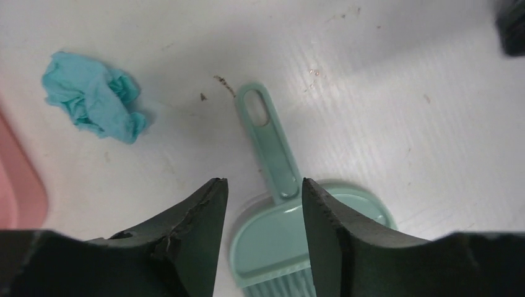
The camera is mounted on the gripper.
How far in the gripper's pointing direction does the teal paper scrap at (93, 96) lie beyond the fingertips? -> 40 millimetres
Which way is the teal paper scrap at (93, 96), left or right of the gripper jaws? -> left
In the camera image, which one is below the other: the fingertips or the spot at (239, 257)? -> the spot at (239, 257)
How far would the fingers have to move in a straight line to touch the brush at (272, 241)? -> 60 millimetres
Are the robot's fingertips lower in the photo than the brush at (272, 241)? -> no
